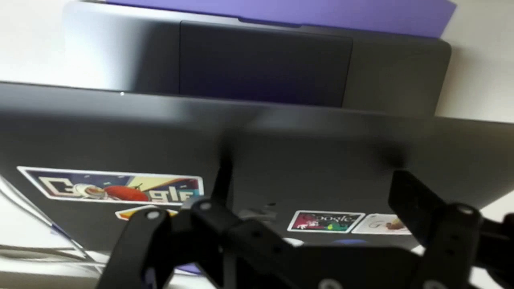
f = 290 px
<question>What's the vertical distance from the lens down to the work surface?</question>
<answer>25.1cm</answer>
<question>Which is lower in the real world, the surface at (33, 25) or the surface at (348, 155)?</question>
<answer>the surface at (33, 25)</answer>
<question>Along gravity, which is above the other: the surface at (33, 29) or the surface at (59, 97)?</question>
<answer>the surface at (59, 97)</answer>
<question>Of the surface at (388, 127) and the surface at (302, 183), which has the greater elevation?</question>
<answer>the surface at (388, 127)</answer>
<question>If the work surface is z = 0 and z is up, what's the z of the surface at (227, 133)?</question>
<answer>12.1cm</answer>
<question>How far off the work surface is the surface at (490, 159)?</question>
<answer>11.7cm</answer>
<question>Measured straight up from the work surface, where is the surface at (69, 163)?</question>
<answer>10.7cm</answer>
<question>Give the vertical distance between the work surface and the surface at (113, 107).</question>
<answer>12.9cm</answer>
